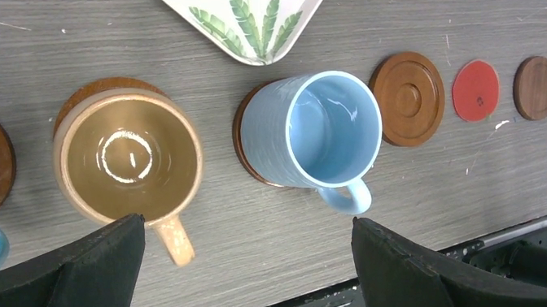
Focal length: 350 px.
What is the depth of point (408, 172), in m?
0.430
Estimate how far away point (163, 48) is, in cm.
31.3
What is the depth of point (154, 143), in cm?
29.5
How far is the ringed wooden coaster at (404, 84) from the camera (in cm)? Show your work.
Real size ~ 10.9 cm
Opposite edges: (397, 54), (422, 143)
Size in the image = sqrt((422 - 397)**2 + (143 - 54)**2) = 92 px
Depth = focal length * real size / size in the image = 350 * 10.9 / 92 = 41.5 cm
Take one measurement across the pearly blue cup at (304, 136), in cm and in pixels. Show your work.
Real size ~ 12.0 cm
Opposite edges: (241, 127), (379, 148)
Size in the image = sqrt((379 - 241)**2 + (148 - 127)**2) = 140 px
